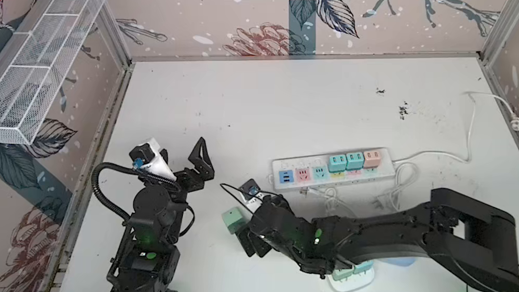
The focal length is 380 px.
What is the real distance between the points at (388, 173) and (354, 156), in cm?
10.1
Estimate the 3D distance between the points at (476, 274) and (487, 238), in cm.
6.3
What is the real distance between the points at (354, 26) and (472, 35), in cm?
38.2
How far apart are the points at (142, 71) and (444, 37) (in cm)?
97.8
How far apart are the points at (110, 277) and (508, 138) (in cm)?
100.2
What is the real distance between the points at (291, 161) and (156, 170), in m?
0.363
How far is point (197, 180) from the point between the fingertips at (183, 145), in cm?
10.7
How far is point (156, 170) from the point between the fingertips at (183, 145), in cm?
11.3
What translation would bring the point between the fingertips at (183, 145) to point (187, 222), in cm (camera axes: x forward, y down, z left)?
-6.8, 14.1, -2.6
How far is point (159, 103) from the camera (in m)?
1.144
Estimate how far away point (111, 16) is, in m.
1.144
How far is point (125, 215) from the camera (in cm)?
59.7
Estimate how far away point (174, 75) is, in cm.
121.3
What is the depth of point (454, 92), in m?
1.142
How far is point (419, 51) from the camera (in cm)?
126.6
